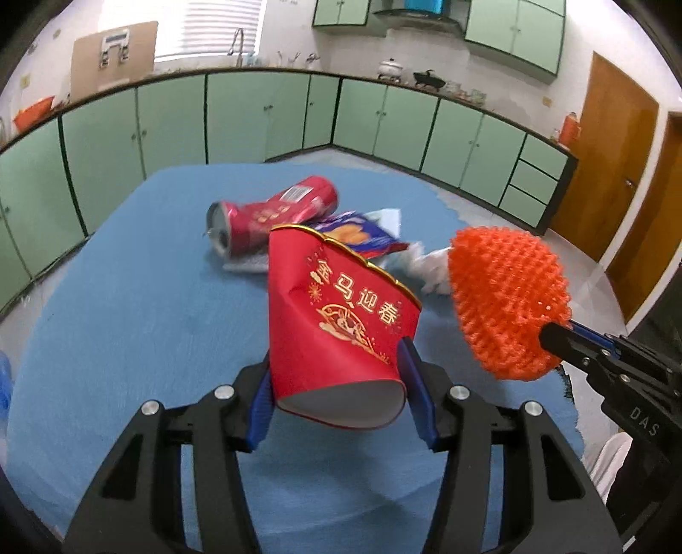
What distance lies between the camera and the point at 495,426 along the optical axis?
6.1 cm

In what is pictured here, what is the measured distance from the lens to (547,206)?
1.547 metres

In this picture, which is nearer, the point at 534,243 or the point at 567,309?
the point at 567,309

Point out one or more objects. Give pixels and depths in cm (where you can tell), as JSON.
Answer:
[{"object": "wooden door", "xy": [618, 171]}, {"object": "crushed red can", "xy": [273, 213], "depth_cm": 24.5}, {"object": "blue-covered table", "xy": [128, 320], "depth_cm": 17.2}, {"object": "crumpled red paper cup", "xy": [341, 315], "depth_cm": 11.4}, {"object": "blue snack wrapper", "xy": [354, 235], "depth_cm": 20.4}]

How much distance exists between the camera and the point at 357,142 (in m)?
2.217

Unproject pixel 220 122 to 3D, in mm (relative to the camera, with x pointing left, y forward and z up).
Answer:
(760, 1280, 971)

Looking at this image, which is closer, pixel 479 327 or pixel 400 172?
pixel 479 327

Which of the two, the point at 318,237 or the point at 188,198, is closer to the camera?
the point at 318,237

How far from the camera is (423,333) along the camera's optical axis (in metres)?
0.212

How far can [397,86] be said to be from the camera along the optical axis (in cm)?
171.8

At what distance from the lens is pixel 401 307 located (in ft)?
0.457

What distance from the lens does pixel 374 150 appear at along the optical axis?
217.8 centimetres

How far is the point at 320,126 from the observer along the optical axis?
2.090 metres

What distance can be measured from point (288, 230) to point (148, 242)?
0.245 metres

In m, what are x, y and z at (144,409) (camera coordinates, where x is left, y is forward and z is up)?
(0.063, 0.057, -0.041)

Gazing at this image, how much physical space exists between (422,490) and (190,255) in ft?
0.951

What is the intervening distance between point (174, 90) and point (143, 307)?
1443 mm

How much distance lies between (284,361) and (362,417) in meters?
0.038
